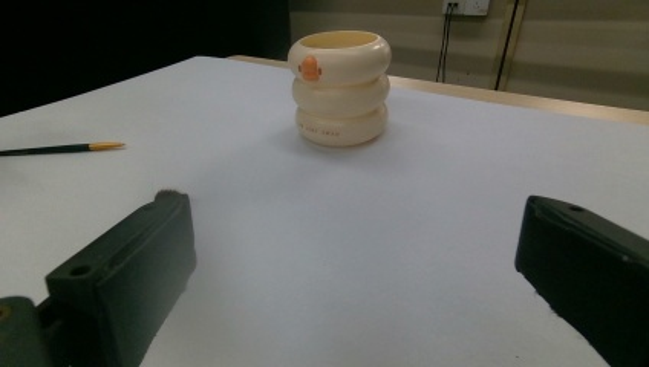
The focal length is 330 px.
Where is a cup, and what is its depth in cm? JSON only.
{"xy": [340, 87], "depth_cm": 31.4}
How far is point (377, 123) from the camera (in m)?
0.34
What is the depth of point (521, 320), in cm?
18.6
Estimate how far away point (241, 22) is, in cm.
124.1
